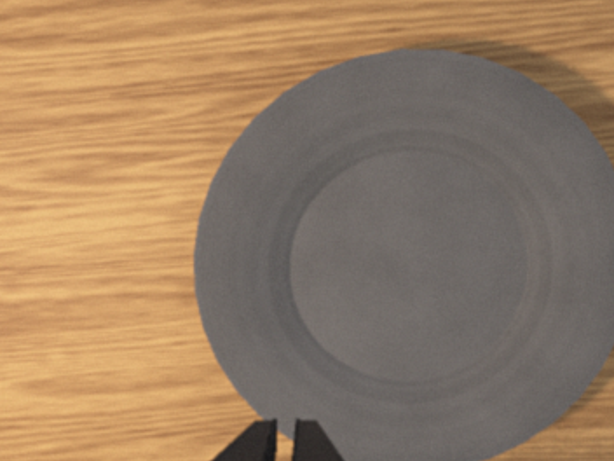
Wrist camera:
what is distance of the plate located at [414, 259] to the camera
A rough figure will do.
0.22 metres

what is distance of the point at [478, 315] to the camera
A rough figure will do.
0.22 metres

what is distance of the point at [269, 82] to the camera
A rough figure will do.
0.21 metres

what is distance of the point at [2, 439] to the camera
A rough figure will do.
0.25 metres

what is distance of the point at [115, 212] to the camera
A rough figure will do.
0.23 metres

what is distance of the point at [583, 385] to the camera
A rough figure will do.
0.21 metres

